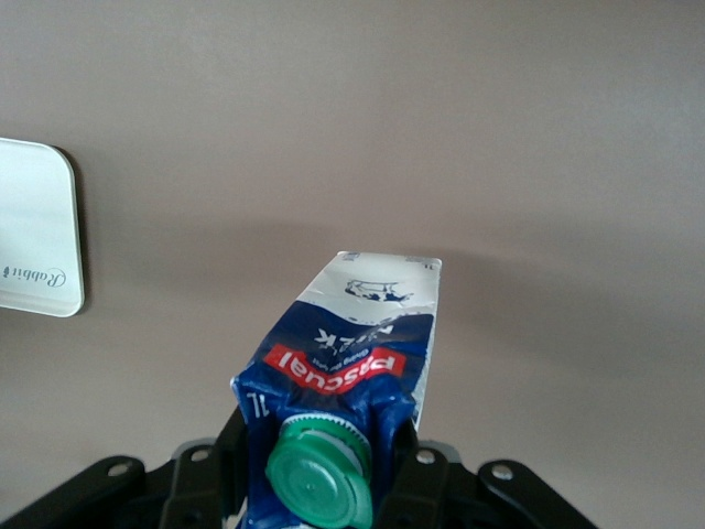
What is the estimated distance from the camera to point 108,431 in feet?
2.036

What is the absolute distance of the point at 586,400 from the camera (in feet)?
1.705

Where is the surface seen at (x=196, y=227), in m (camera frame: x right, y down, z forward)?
(-0.188, -0.046, 0.505)

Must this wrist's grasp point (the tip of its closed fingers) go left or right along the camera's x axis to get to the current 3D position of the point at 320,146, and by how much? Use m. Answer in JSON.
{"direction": "left", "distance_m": 0.027}

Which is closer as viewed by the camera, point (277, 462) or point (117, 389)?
point (277, 462)

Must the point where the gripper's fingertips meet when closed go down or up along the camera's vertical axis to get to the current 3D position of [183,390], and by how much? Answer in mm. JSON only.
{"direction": "down", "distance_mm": 111}

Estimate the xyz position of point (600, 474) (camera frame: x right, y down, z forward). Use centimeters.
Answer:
(32.1, 27.2, 55.1)

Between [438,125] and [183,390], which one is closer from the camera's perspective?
[438,125]

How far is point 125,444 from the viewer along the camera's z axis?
0.625 m

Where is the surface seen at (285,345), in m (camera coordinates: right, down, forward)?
(-0.027, 0.031, 0.167)

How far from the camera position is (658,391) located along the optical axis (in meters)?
0.506

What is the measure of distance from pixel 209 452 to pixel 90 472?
2.9cm

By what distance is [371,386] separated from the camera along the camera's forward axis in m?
0.141

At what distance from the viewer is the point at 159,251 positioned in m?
0.520

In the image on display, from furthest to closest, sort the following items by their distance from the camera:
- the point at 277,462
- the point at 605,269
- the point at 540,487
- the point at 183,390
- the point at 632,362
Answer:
the point at 183,390 → the point at 632,362 → the point at 605,269 → the point at 277,462 → the point at 540,487

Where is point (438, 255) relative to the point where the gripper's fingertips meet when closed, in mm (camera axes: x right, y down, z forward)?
(105, -72, 319)

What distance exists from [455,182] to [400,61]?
0.443ft

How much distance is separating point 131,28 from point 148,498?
0.492 metres

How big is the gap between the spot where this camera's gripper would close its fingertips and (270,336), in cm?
4.0

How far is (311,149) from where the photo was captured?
1.517 ft

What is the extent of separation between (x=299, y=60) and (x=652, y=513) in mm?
714

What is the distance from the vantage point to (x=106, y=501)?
0.322 ft

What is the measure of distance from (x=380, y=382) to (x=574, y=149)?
396 mm

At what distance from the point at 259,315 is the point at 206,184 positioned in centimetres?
17.0

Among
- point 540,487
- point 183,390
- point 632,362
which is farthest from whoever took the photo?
point 183,390

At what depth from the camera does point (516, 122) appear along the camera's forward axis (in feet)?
1.416
